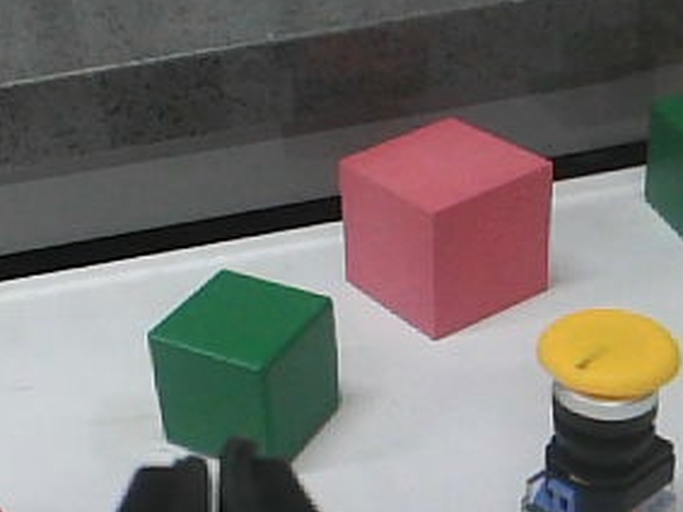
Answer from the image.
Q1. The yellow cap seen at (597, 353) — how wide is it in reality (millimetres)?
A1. Side to side, the width of the yellow cap seen at (597, 353) is about 37 mm.

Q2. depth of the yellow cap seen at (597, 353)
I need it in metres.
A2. Measured from the camera, the yellow cap seen at (597, 353) is 0.333 m away.

